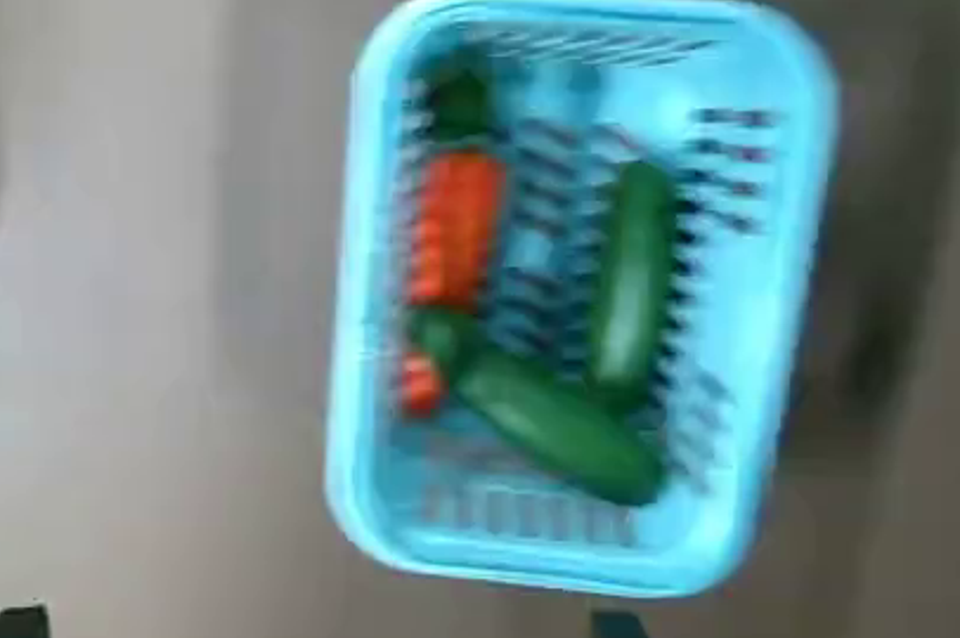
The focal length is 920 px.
The straight-line distance between the gripper tips and the light-blue shopping basket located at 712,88 is four hundred eighteen millimetres.
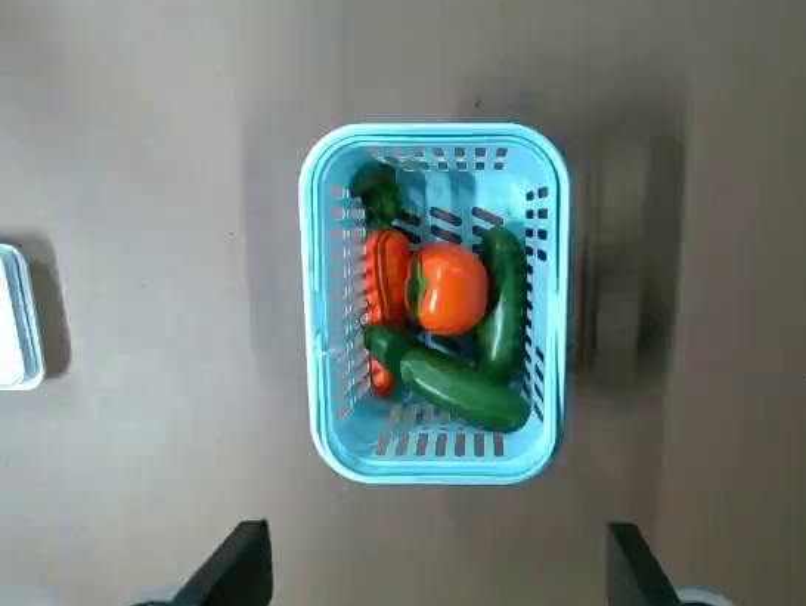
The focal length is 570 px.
The straight-line distance between the gripper tips and the tomato located at 448,281 is three hundred fifty millimetres.
